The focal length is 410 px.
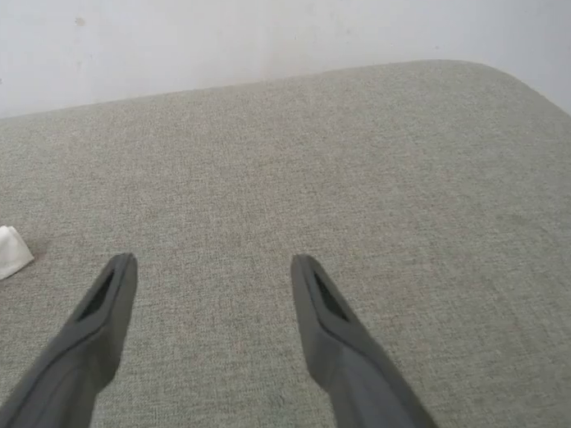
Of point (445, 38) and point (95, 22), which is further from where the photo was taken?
point (445, 38)

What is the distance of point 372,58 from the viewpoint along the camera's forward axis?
1.760 ft

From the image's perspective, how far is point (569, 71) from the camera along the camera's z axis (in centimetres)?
60.8

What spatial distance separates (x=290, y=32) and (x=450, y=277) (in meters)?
0.371

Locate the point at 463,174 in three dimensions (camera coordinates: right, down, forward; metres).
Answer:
(0.116, -0.026, 0.292)

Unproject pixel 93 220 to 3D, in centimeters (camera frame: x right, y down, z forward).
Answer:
(-12.1, 0.4, 24.0)

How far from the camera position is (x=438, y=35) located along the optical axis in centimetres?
53.4

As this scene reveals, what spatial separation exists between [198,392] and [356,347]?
0.120 m

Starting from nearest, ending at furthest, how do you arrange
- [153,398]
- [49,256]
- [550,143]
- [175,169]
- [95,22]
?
[153,398] → [49,256] → [175,169] → [550,143] → [95,22]

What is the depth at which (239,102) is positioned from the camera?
1.198ft

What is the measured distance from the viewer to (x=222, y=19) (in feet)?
1.516

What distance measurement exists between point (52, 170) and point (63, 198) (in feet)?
0.132

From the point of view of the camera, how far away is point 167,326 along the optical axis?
19.3cm

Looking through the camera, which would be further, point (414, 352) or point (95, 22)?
point (95, 22)

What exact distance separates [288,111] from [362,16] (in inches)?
8.73

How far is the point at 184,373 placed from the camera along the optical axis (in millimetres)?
179

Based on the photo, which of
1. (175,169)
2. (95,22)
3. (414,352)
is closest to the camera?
(414,352)

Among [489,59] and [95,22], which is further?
[489,59]

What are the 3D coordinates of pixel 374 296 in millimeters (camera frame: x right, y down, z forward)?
(43, 42, 214)

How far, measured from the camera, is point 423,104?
36.5 cm

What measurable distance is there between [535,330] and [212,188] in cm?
18.8

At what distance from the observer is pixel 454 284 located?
0.735ft

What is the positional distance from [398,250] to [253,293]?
3.33 inches
